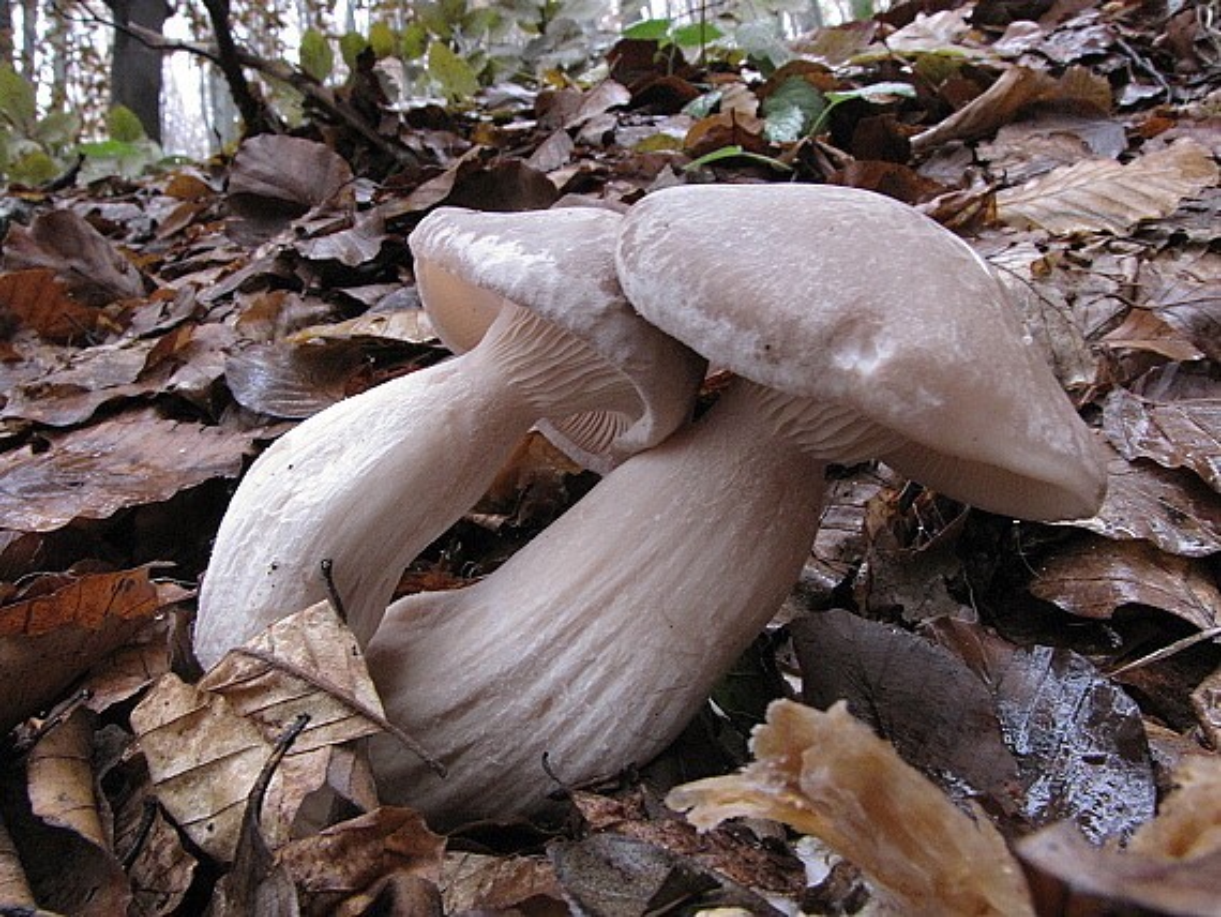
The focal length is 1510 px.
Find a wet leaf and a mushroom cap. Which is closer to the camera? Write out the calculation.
Wet leaf: at (1063, 731), depth ≈ 25.1 cm
Mushroom cap: at (866, 331), depth ≈ 21.7 cm
Compare the depths: 21.7 < 25.1
Answer: mushroom cap
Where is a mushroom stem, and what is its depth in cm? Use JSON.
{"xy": [598, 620], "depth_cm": 26.1}
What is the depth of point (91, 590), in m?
0.267
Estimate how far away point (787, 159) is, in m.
0.500
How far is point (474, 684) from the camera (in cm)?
26.2
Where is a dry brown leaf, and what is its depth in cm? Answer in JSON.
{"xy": [1110, 191], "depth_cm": 43.6}
